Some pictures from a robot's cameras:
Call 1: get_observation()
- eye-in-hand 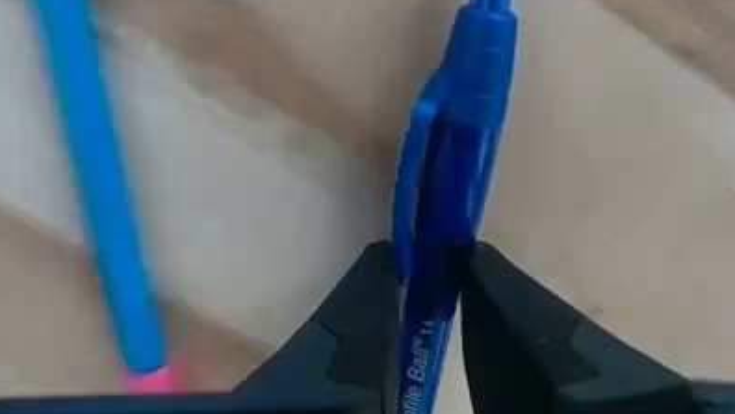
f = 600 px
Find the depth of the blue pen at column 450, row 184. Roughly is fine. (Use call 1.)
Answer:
4 in.
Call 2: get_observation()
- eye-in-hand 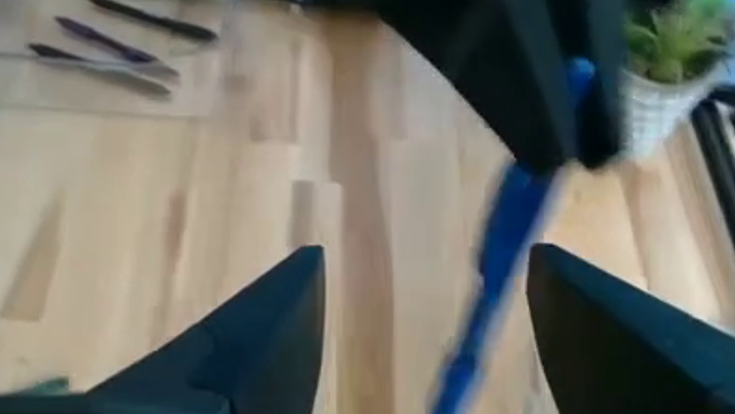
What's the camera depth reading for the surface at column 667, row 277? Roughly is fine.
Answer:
21 in.
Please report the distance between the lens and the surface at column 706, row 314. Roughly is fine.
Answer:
21 in.
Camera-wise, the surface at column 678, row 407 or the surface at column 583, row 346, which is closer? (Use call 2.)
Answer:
The surface at column 678, row 407.
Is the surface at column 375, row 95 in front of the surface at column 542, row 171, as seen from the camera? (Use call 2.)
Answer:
No.
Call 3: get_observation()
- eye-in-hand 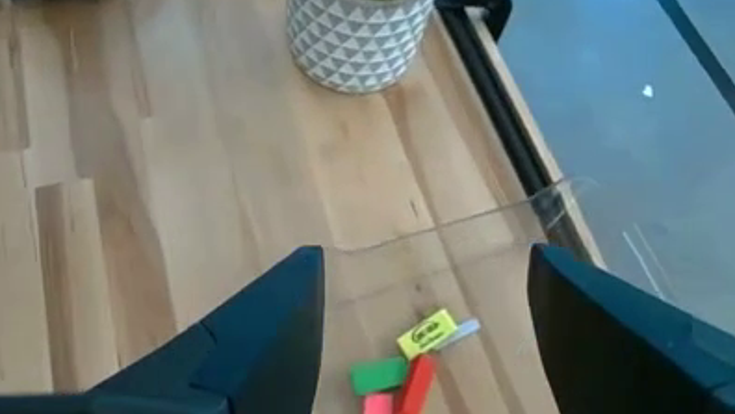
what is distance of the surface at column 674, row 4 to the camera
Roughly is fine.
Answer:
88 in.
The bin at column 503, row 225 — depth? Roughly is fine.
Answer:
22 in.
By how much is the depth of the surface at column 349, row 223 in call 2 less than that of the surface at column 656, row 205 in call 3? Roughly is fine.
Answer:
50 in.
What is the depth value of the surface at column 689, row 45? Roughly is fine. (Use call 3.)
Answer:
85 in.
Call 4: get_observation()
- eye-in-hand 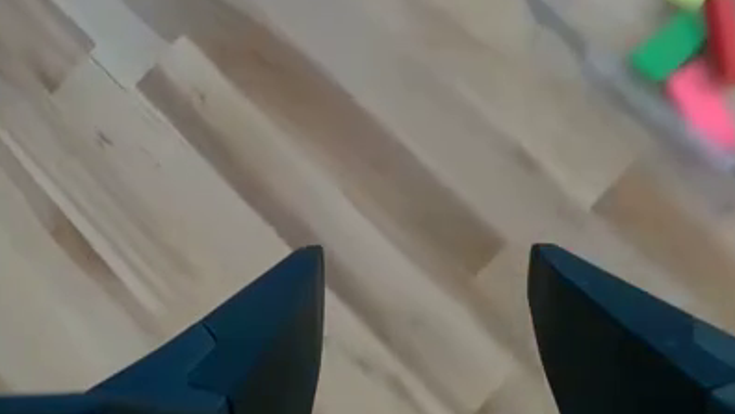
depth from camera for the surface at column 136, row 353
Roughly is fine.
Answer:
14 in.
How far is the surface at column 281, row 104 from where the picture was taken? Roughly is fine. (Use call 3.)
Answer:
22 in.
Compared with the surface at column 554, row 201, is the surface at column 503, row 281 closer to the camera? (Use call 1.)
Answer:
Yes.
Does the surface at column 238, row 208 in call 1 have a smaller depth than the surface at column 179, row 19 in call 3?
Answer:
Yes.
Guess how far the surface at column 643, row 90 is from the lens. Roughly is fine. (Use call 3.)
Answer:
79 in.
